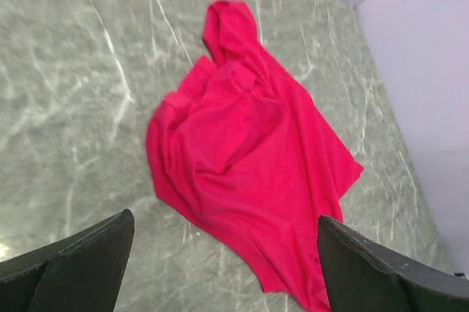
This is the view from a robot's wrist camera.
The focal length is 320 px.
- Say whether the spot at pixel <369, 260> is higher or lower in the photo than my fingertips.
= lower
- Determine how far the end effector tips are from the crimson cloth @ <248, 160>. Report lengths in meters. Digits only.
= 0.296
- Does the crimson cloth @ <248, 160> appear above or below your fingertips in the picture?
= above
